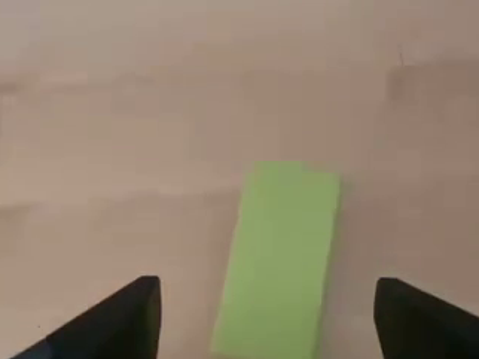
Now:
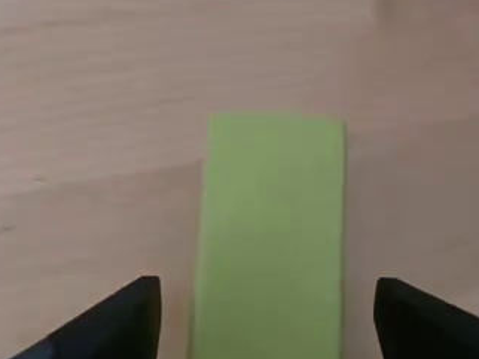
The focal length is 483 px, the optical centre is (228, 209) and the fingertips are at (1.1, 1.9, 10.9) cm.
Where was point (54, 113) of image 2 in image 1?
[146, 145]
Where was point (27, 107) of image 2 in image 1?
[128, 139]
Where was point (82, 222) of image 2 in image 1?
[155, 225]
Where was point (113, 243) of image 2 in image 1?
[174, 242]
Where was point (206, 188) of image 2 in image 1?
[241, 210]
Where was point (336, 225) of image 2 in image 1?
[322, 246]
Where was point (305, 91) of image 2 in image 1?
[324, 149]
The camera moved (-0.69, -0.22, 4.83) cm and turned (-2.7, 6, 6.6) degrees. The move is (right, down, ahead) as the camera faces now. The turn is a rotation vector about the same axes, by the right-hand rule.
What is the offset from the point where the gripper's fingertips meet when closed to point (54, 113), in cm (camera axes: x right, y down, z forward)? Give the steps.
In image 1: (146, 145)
Lens distortion: small
Without the rotation = (146, 145) rotated by (2.7, -6, -6.6) degrees = (84, 133)
Parallax in x = 84 - 54 = 30 px
Pixels from centre = 84 - 228 = -144 px
Depth = (focal length * move right - pixels from centre * move ahead) / parallax = (483 * (-0.69) - (-144) * 4.83) / 30 = (-333.27 - (-695.52)) / 30 = 362.25 / 30 = 12.1 cm
Right of the camera = (x - centre x) * depth / focal length = (54 - 228) * 12.1 / 483 = -4.4 cm
Down from the camera = (y - centre y) * depth / focal length = (113 - 209) * 12.1 / 483 = -2.4 cm
From the fingertips = (right, down, depth) - fingertips = (-4.4, -2.4, 12.1) - (1.1, 1.9, 10.9) = (-5.5, -4.3, 1.2) cm
Is that point where the fingertips would close? no
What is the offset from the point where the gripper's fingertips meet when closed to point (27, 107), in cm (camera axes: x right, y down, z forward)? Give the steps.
In image 1: (128, 139)
Lens distortion: small
Without the rotation = (128, 139) rotated by (2.7, -6, -6.6) degrees = (64, 129)
Parallax in x = 64 - 27 = 37 px
Pixels from centre = 64 - 228 = -164 px
Depth = (focal length * move right - pixels from centre * move ahead) / parallax = (483 * (-0.69) - (-164) * 4.83) / 37 = (-333.27 - (-792.12)) / 37 = 458.85 / 37 = 12.4 cm
Right of the camera = (x - centre x) * depth / focal length = (27 - 228) * 12.4 / 483 = -5.2 cm
Down from the camera = (y - centre y) * depth / focal length = (107 - 209) * 12.4 / 483 = -2.6 cm
From the fingertips = (right, down, depth) - fingertips = (-5.2, -2.6, 12.4) - (1.1, 1.9, 10.9) = (-6.3, -4.5, 1.5) cm
Is that point where the fingertips would close? no
